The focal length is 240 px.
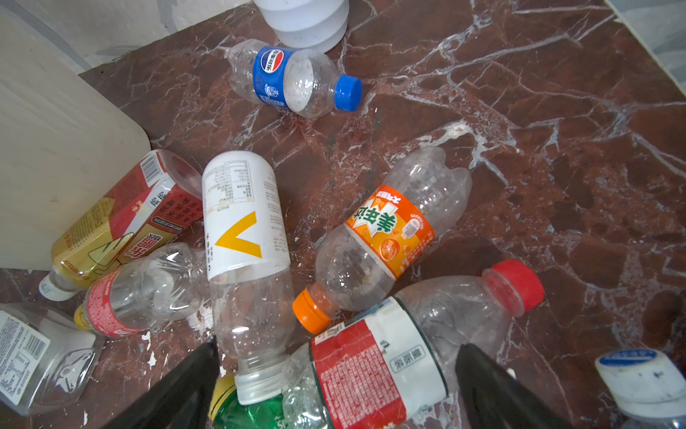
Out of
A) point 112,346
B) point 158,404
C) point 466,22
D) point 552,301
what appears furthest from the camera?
point 466,22

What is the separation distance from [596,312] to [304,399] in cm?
20.9

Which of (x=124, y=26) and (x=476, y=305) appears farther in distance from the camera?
(x=124, y=26)

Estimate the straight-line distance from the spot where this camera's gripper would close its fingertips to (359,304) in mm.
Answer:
84

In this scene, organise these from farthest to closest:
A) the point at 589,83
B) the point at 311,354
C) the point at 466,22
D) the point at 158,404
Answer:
1. the point at 466,22
2. the point at 589,83
3. the point at 311,354
4. the point at 158,404

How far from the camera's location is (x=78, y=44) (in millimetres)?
447

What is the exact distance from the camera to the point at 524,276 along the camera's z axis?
15.9 cm

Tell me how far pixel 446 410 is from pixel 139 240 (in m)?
0.304

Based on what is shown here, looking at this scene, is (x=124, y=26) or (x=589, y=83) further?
(x=124, y=26)

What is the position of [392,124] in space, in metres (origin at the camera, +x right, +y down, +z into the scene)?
(0.063, -0.092, 0.260)

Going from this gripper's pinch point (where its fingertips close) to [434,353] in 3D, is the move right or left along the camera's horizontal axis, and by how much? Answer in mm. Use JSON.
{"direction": "right", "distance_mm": 58}

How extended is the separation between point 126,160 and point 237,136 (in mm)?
135

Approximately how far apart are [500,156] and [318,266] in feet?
0.625

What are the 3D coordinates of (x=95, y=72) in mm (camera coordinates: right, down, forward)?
(-442, -251, 448)

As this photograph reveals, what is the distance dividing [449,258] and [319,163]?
15.7cm

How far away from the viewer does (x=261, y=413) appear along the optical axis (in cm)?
17.2

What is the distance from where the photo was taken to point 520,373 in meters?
0.171

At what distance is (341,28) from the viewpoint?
30.1cm

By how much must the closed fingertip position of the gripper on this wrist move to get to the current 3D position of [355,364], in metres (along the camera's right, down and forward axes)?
(0.013, 0.029, 0.044)

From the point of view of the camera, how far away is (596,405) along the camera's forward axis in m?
0.157

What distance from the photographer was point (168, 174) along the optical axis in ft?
0.743

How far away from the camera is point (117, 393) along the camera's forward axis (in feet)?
0.787

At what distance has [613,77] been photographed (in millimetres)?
219

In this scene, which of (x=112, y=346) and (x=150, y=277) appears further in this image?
(x=112, y=346)

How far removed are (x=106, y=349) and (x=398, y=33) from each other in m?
0.476

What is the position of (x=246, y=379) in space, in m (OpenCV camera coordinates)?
(-0.062, 0.108, 0.170)

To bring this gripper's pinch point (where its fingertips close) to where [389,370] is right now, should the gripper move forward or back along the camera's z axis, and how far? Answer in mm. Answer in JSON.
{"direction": "forward", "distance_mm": 40}
